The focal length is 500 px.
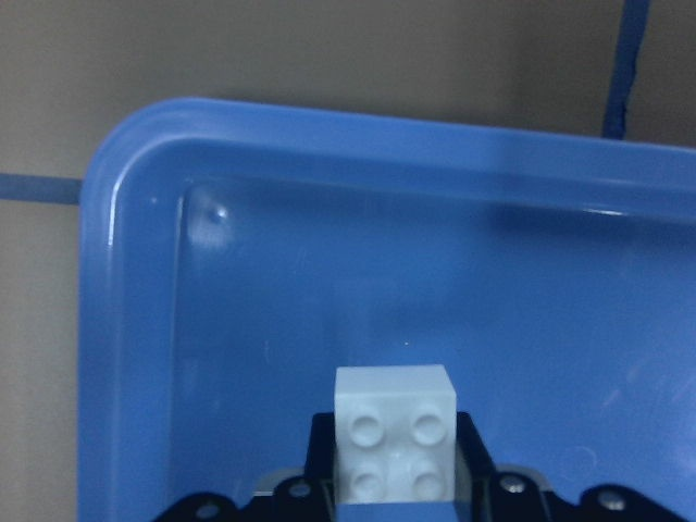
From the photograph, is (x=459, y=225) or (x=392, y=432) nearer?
(x=392, y=432)

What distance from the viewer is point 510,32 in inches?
7.41

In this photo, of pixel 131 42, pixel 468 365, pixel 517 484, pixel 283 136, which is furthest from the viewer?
pixel 468 365

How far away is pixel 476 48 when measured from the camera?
0.189 meters

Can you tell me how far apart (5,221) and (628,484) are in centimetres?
28.1

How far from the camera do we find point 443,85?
0.625 ft

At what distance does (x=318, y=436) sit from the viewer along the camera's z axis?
141 millimetres

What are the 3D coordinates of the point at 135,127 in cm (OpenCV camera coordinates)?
(-6.8, -4.2, 15.8)

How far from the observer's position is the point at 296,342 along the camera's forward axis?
0.204 m

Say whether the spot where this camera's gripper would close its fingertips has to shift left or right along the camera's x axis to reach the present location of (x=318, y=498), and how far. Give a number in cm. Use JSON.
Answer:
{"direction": "left", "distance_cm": 2.0}

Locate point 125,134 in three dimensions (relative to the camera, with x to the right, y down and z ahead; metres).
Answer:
(-0.071, -0.040, 0.158)

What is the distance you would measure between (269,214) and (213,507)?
4.46 inches

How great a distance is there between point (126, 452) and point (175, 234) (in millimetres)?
82

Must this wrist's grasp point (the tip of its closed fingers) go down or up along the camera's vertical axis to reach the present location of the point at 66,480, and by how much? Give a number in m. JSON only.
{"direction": "down", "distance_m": 0.034}

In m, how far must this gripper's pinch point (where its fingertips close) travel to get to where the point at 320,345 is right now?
0.057

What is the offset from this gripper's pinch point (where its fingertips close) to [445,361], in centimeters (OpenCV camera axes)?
(2.7, -1.7, 4.9)

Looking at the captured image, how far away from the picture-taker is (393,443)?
0.138 m

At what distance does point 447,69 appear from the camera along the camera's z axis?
0.190 m

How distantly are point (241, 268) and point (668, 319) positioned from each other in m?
0.177

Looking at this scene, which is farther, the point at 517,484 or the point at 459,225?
the point at 459,225

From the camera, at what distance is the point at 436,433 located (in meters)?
0.137

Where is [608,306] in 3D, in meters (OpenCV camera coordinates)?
(0.106, 0.018, 0.208)

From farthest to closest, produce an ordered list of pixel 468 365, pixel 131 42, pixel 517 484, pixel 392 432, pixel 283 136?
pixel 468 365 → pixel 131 42 → pixel 283 136 → pixel 392 432 → pixel 517 484

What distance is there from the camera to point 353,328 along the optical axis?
0.204 metres

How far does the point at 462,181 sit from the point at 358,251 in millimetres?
49

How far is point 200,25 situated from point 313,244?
90 millimetres

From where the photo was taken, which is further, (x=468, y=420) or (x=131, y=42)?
(x=131, y=42)
